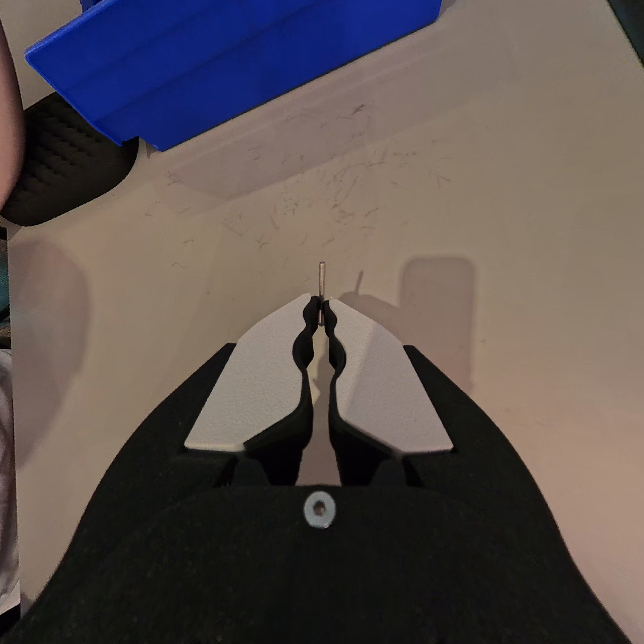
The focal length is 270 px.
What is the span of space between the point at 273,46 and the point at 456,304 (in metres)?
0.229

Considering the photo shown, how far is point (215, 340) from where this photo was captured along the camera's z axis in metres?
0.228

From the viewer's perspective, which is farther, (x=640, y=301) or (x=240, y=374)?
(x=640, y=301)

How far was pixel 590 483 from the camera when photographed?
0.157m

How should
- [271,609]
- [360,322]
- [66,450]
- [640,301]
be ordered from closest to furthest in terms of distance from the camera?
[271,609] → [360,322] → [640,301] → [66,450]

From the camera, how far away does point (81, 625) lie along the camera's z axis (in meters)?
0.036

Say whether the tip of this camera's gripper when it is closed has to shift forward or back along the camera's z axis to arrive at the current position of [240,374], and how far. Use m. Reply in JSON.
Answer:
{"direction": "back", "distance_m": 0.061}

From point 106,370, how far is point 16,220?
8.06 inches

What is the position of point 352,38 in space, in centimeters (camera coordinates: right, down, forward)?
(2.3, -21.8, 20.7)

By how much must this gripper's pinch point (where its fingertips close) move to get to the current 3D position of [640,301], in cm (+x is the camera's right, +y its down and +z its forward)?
(19.1, -0.2, 1.9)

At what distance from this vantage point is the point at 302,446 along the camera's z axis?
0.248 feet

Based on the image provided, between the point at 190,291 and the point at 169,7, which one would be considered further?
the point at 190,291

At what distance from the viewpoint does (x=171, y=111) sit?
0.739 feet

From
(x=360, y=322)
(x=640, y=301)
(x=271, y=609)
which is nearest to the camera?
(x=271, y=609)

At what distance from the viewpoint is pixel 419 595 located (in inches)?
1.56

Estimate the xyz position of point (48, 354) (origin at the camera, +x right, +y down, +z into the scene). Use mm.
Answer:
(-273, 32, 270)

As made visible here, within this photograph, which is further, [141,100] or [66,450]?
[66,450]

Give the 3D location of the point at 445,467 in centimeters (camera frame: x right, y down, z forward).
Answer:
(2.7, 3.2, 6.0)

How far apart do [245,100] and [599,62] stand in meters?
0.258

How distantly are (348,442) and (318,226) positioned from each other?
0.183m

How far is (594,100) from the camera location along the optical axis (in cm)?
17.9

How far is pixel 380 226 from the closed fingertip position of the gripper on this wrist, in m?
0.098

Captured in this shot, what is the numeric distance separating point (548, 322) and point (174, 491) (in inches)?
8.34

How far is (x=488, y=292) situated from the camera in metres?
0.182

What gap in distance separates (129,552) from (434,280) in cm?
19.6

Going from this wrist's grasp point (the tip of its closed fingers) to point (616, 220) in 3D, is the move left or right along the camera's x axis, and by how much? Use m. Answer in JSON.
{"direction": "right", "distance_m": 0.185}

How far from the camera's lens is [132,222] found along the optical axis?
0.863 ft
